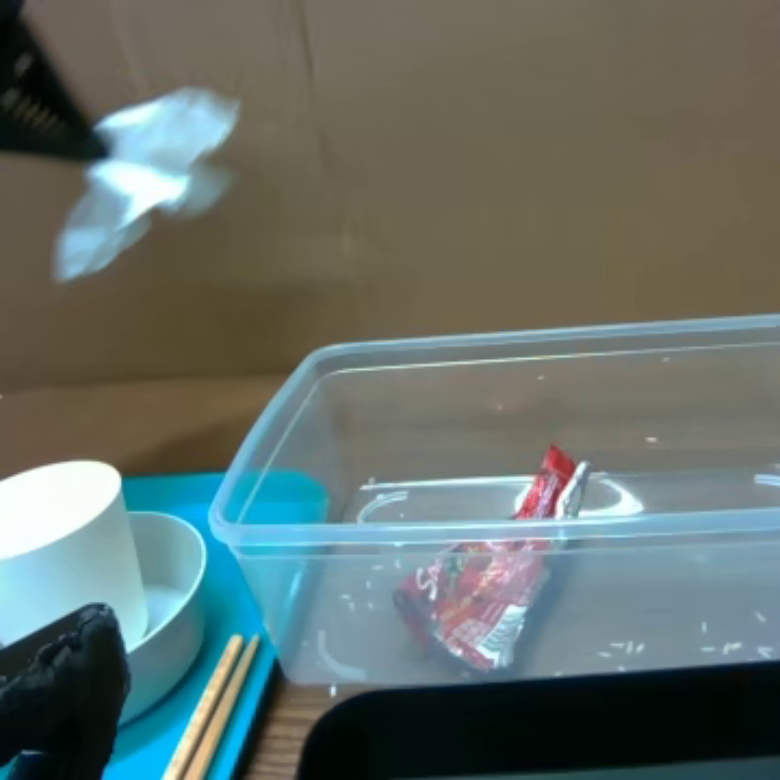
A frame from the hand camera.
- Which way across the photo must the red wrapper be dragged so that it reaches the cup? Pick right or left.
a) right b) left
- b) left
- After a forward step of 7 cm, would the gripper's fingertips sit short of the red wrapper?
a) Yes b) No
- a) Yes
